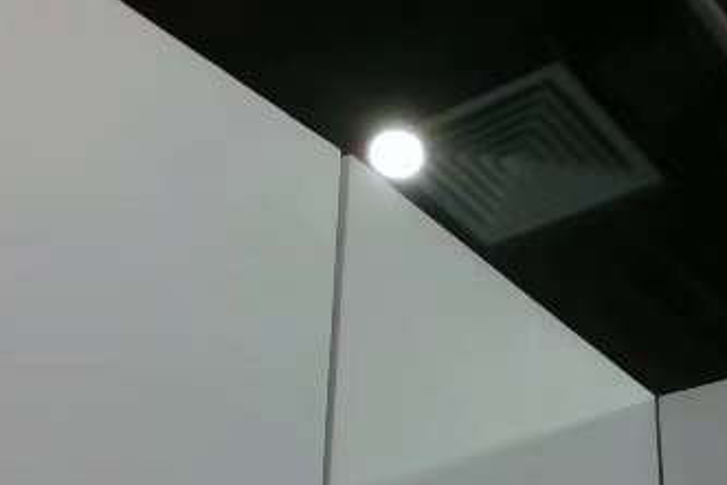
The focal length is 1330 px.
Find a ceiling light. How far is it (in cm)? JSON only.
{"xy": [394, 152], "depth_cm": 348.2}
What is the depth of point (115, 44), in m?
0.70
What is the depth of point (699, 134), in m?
3.59
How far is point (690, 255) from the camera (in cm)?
415.4
